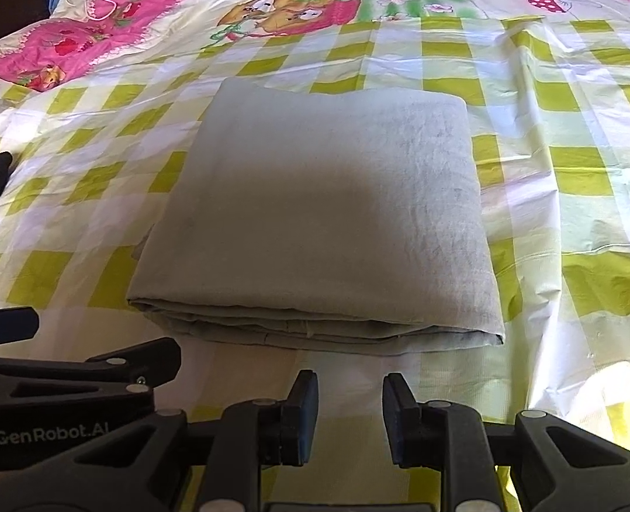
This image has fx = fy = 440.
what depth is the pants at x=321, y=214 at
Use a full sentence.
The pants at x=321, y=214 sits 9.7in from the camera.
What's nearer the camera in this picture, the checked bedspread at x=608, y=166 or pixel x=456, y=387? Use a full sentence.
Between the checked bedspread at x=608, y=166 and pixel x=456, y=387, the one closer to the camera is pixel x=456, y=387.
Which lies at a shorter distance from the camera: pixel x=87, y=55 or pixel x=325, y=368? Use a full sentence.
Of pixel x=325, y=368 and pixel x=87, y=55, the one nearer the lens is pixel x=325, y=368.
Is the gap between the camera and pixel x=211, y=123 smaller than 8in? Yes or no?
No
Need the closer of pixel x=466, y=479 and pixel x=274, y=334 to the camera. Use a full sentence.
Out of pixel x=466, y=479 and pixel x=274, y=334, closest to the camera is pixel x=466, y=479.
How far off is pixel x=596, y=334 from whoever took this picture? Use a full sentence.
The z-distance from the camera to pixel x=596, y=334 is 7.1in.
